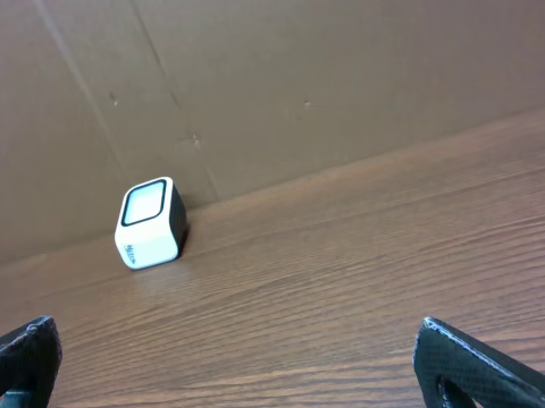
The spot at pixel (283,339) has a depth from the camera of 13.4 inches.
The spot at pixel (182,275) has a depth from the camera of 19.1 inches.
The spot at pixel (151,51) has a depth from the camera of 21.6 inches.
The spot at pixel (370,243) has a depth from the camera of 16.7 inches.
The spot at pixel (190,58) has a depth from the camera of 21.8 inches.
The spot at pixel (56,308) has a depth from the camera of 20.1 inches.
